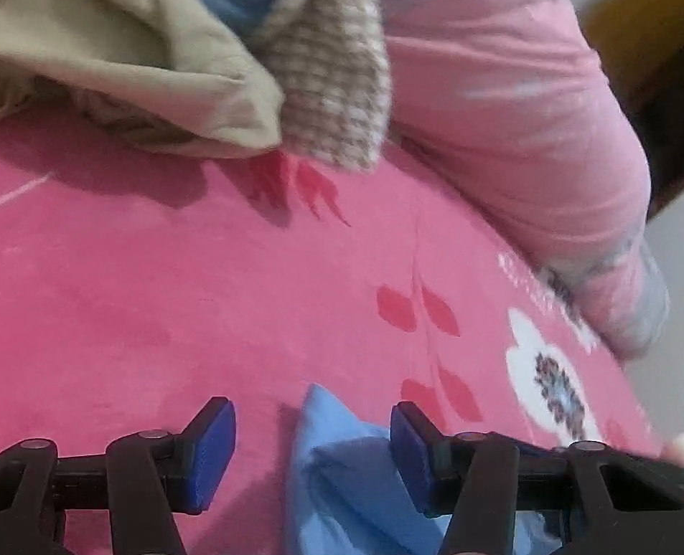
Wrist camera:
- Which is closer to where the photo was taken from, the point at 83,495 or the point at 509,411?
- the point at 83,495
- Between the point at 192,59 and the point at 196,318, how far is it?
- 4.2 inches
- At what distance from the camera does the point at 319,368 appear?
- 10.3 inches
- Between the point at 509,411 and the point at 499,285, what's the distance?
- 8.8 inches
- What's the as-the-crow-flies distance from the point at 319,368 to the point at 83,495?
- 7.1 inches
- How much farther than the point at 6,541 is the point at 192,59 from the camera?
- 5.6 inches
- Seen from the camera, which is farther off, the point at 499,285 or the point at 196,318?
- the point at 499,285
